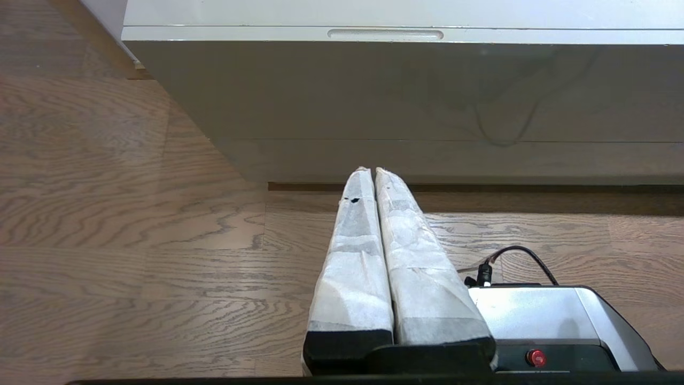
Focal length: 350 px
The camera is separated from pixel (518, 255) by 90.4 cm.
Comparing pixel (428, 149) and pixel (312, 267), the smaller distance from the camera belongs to pixel (428, 149).
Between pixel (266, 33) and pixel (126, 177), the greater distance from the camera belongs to pixel (126, 177).
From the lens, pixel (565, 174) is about 79.2 cm away.
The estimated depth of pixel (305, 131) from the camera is 58.0 cm.
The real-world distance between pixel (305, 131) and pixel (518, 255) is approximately 67.0 cm.
